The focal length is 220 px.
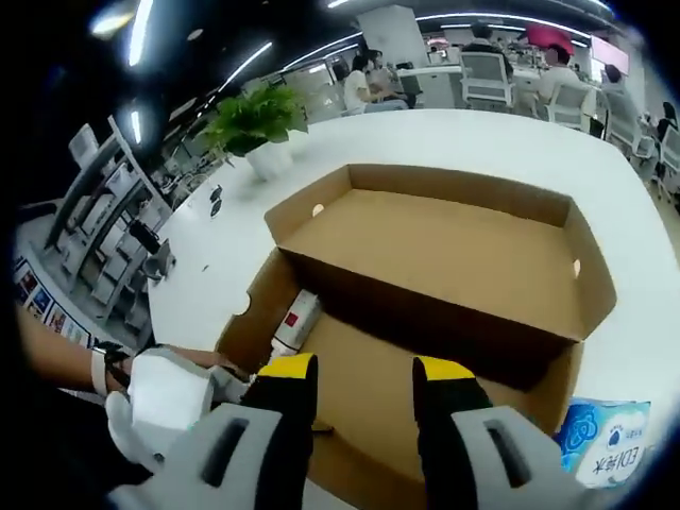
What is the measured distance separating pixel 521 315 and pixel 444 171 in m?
0.19

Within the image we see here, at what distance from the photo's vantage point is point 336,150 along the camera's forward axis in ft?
2.19

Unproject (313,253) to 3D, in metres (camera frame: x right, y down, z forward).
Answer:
(-0.041, -0.007, 0.235)

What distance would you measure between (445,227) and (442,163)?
0.967ft

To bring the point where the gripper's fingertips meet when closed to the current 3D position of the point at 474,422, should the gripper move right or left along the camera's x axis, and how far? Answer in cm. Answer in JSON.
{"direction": "right", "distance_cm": 2.8}

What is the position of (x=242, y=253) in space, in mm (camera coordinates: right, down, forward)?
(-251, -15, 468)

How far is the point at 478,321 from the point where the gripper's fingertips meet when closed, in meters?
0.09

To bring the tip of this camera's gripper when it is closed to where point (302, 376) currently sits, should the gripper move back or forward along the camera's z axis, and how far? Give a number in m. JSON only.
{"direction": "back", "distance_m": 0.041}

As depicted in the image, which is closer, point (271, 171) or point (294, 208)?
point (294, 208)

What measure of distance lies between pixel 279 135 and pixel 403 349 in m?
0.61

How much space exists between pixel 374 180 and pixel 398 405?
295 millimetres

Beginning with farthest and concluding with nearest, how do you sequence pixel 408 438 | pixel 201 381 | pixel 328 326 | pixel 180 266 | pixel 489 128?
pixel 180 266, pixel 489 128, pixel 328 326, pixel 408 438, pixel 201 381

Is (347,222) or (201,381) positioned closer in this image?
(201,381)

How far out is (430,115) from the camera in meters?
0.66

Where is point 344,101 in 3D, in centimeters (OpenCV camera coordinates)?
(-7.9, -156.8, 181.2)

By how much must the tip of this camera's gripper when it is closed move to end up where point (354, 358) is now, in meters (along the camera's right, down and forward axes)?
(-0.009, 0.058, 0.112)

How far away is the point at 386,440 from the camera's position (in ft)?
0.56

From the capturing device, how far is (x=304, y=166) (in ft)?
2.19

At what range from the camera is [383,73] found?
1731 mm

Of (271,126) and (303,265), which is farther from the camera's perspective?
(271,126)

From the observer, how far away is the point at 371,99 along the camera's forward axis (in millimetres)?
1789

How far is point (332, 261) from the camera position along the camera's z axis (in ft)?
0.71

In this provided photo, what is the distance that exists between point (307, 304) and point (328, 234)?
0.09 metres

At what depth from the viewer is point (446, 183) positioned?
25.3 cm

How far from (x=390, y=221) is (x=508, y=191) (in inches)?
5.96

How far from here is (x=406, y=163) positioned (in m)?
0.48

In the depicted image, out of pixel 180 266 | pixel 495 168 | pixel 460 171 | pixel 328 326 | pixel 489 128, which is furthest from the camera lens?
pixel 180 266
